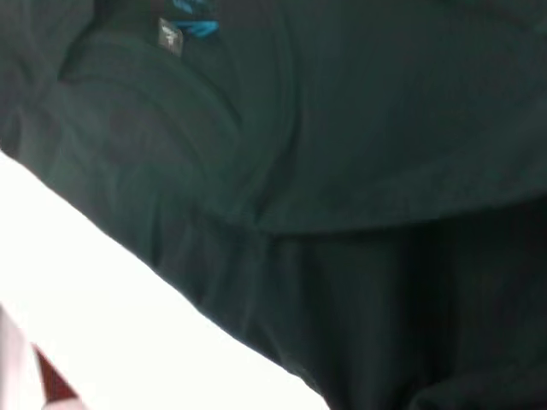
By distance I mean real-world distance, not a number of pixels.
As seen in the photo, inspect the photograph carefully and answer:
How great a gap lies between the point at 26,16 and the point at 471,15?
310mm

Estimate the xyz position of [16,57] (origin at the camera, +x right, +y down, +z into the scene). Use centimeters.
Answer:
(-18.8, -10.7, 37.5)

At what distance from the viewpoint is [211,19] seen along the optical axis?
277 mm

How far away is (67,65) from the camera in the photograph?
0.338 metres

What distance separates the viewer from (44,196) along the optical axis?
34.9cm

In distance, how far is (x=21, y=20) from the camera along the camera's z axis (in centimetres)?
37.4

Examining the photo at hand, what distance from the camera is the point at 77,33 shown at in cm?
33.4

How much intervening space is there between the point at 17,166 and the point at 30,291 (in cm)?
9.2

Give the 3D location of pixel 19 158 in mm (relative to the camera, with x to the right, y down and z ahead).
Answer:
(-180, -33, 363)

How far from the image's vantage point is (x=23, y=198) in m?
0.362

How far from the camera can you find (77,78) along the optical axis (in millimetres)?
332

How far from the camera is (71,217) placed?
330mm

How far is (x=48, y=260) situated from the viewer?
0.337 m

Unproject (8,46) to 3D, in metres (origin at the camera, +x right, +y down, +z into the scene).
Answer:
(-0.197, -0.117, 0.381)
